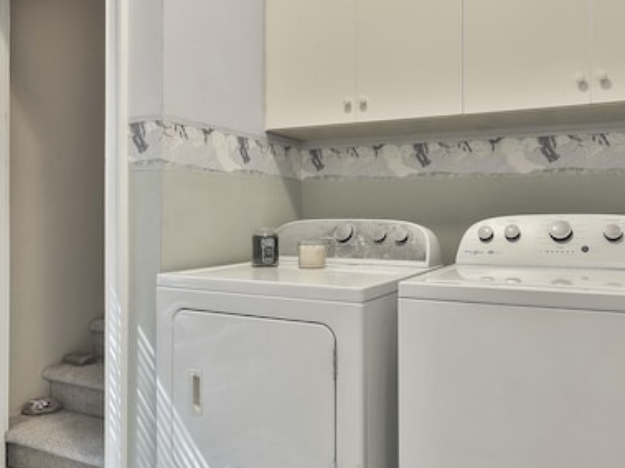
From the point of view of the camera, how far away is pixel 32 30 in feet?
9.13

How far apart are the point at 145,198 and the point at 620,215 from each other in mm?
1628

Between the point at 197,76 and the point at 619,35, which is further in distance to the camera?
the point at 197,76

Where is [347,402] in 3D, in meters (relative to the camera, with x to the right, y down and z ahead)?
(0.09, 0.43, 1.32)

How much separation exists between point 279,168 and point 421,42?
2.70 feet

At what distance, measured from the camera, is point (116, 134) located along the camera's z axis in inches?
70.9

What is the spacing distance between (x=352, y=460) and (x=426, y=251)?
0.75 metres

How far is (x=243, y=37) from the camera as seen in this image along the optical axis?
2.02 meters

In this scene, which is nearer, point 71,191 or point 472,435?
point 472,435

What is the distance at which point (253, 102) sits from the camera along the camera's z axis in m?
2.09

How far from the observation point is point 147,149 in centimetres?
175

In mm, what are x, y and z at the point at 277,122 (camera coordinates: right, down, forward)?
(-132, -458, 2111)

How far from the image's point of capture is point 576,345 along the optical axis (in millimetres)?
1047

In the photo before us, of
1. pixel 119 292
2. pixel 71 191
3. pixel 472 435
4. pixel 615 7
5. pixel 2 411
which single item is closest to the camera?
pixel 472 435

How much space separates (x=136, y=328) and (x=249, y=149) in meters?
0.79

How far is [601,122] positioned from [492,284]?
993mm

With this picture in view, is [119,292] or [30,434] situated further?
[30,434]

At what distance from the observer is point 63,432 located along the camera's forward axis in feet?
7.88

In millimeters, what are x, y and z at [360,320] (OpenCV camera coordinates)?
(127, 220, 1302)

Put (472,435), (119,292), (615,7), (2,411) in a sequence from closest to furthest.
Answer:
(472,435)
(615,7)
(119,292)
(2,411)

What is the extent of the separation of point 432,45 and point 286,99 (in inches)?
25.1

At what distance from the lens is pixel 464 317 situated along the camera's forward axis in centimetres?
117

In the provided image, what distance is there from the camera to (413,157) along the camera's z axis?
214 cm
